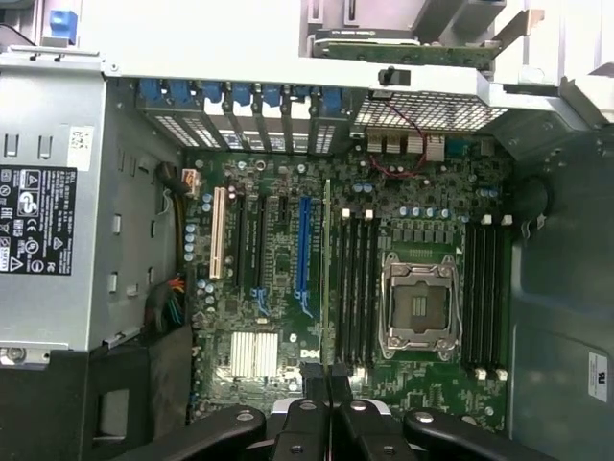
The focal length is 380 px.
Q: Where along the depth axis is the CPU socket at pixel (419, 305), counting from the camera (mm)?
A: 367
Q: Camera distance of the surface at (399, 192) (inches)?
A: 14.7
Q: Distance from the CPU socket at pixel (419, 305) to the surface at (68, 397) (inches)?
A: 11.5
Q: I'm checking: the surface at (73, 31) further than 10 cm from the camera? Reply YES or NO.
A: YES.
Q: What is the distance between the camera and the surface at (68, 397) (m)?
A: 0.217
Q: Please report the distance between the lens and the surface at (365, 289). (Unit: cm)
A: 36.8
